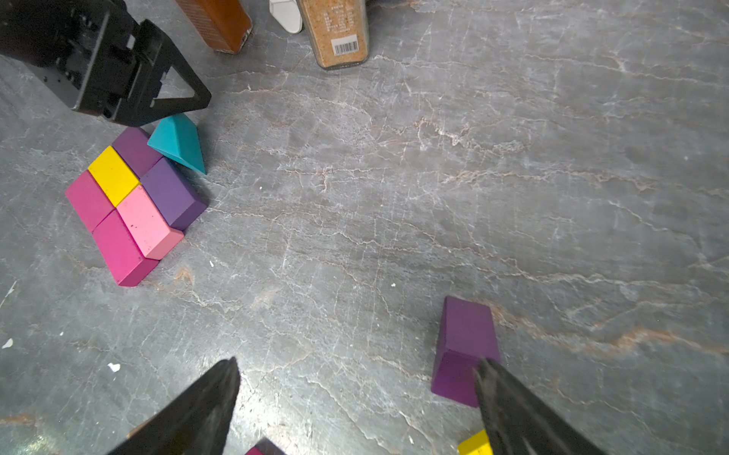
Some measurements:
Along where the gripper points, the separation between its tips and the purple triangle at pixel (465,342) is 4.1 cm.
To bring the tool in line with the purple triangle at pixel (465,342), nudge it right.
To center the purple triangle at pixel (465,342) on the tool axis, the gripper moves 6.2 cm to the right and 3.3 cm down.
